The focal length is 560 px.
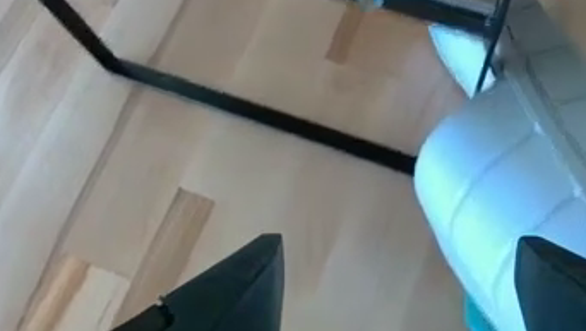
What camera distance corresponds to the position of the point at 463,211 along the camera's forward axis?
0.164 m

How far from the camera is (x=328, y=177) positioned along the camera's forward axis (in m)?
0.295

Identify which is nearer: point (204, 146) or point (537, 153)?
point (537, 153)

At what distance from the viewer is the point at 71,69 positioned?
1.117 ft

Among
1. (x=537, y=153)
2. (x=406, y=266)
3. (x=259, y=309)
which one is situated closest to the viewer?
(x=259, y=309)

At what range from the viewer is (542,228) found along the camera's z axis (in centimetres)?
14.2

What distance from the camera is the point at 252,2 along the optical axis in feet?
1.101

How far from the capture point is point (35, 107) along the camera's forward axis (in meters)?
0.336

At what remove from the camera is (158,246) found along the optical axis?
0.299 m

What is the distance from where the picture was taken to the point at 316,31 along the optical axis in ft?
1.058

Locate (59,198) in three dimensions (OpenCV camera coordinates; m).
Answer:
(-0.126, 0.018, 0.316)

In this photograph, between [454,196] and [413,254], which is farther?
[413,254]

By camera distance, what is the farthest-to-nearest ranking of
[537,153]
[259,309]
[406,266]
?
1. [406,266]
2. [537,153]
3. [259,309]

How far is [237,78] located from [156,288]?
0.402 ft

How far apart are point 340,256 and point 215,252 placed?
65mm

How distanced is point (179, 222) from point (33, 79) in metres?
0.129

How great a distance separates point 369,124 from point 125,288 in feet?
0.502

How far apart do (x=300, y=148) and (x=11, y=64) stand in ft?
0.608

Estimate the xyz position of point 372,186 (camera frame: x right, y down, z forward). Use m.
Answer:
(0.042, 0.011, 0.290)

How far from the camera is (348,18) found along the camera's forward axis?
1.056 ft

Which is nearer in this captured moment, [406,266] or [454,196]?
[454,196]

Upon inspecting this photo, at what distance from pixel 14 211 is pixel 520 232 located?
272mm

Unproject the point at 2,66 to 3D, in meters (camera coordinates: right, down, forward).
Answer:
(-0.172, -0.059, 0.349)
